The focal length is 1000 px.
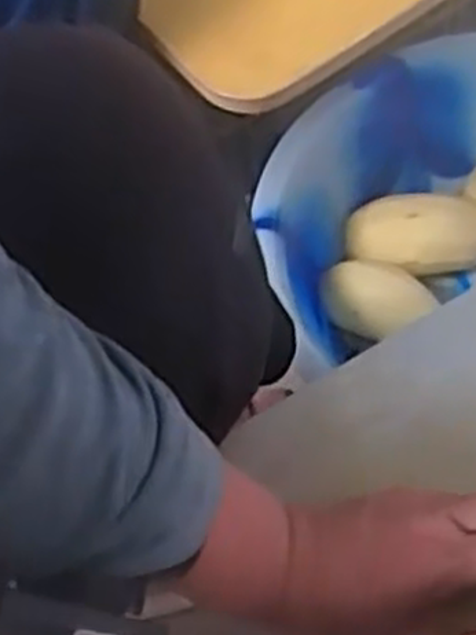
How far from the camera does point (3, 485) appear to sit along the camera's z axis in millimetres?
315

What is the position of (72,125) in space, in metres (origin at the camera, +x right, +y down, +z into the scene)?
(-0.057, -0.066, 0.379)

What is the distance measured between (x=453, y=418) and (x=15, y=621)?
248mm

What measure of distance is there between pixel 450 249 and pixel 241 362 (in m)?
0.447

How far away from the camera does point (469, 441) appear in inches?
19.33

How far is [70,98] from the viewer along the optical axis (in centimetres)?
37.9

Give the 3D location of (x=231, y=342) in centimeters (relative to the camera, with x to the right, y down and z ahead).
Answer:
(-0.2, 1.1, 40.9)

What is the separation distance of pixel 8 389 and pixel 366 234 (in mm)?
572

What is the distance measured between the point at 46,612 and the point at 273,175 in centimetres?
50.3

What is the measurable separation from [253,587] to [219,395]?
3.17 inches

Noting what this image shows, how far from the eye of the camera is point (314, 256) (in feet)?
2.765

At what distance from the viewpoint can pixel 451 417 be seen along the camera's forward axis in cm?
50.2

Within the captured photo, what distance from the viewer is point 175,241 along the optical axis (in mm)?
394

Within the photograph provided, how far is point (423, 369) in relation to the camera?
0.523 meters

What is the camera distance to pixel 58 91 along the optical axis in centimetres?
37.7

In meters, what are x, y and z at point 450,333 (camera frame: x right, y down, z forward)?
(0.114, 0.009, 0.535)

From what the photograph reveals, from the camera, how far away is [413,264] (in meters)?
0.827

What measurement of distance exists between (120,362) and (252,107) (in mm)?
320
